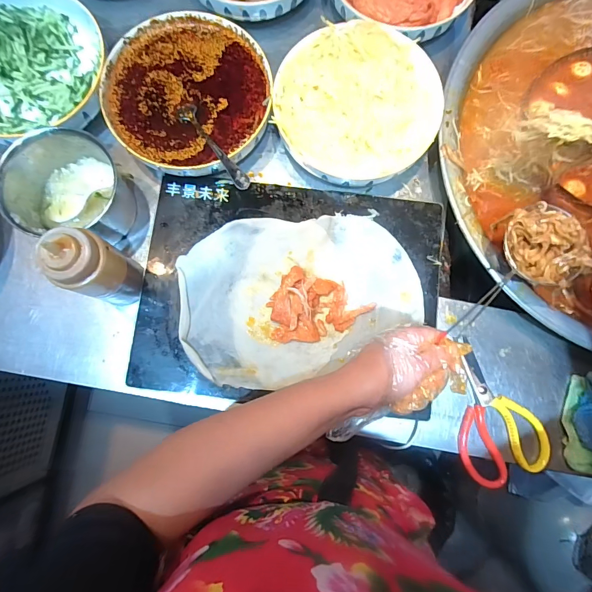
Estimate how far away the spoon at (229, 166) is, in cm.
50.9
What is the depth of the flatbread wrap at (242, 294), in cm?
51.5
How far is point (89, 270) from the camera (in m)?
0.414
